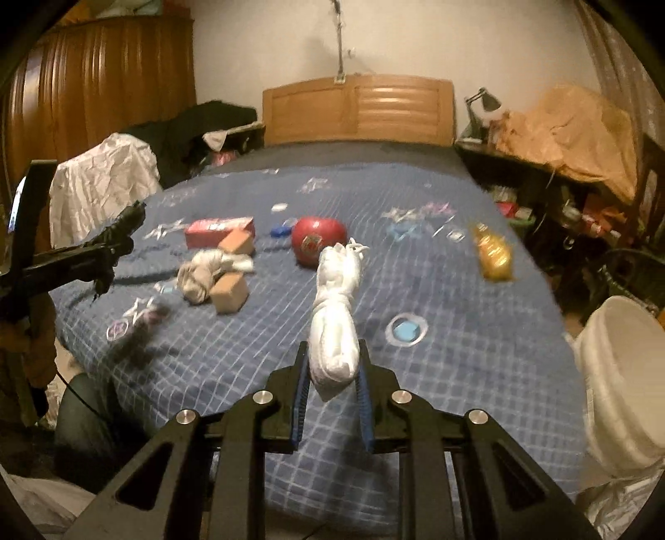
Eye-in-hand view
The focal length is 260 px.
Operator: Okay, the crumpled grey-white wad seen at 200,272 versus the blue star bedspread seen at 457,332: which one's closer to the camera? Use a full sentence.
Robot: Between the crumpled grey-white wad seen at 200,272 and the blue star bedspread seen at 457,332, the one closer to the camera is the blue star bedspread.
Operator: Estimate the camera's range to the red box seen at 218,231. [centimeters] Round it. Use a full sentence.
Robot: The red box seen at 218,231 appears at a camera distance of 41 cm.
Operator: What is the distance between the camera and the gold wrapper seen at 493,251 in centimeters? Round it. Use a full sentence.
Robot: The distance between the lens and the gold wrapper seen at 493,251 is 29 cm.
